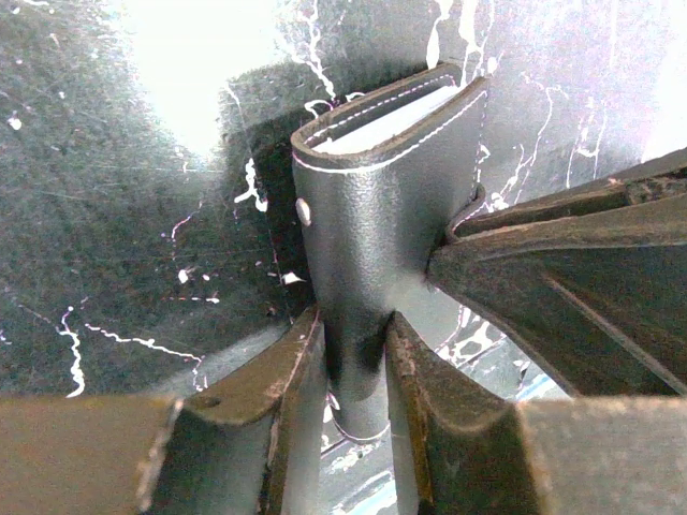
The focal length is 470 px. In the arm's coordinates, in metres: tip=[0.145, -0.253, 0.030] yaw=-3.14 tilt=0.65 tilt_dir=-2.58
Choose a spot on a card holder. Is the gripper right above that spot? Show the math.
Card holder: pixel (384, 193)
Going straight down, the gripper lands at: (354, 317)
Gap right in the image ≈ -0.004 m
Gap up in the image ≈ 0.050 m
Image right, in the arm's axes = (cos(yaw), sin(yaw)) = (cos(-3.14), sin(-3.14)) = (-1.000, -0.002)
Image up, in the arm's axes = (-sin(yaw), cos(yaw)) = (0.002, -1.000)
Move = gap right × image right + gap up × image up = -0.004 × (-1.000, -0.002) + 0.050 × (0.002, -1.000) = (0.004, -0.050) m
Target = tip + move = (0.145, -0.253) + (0.004, -0.050) = (0.149, -0.303) m
Distance to move = √(0.004² + (-0.050)²) = 0.050 m
Lined up (within 0.02 m)? 0.050 ≥ 0.02, so no
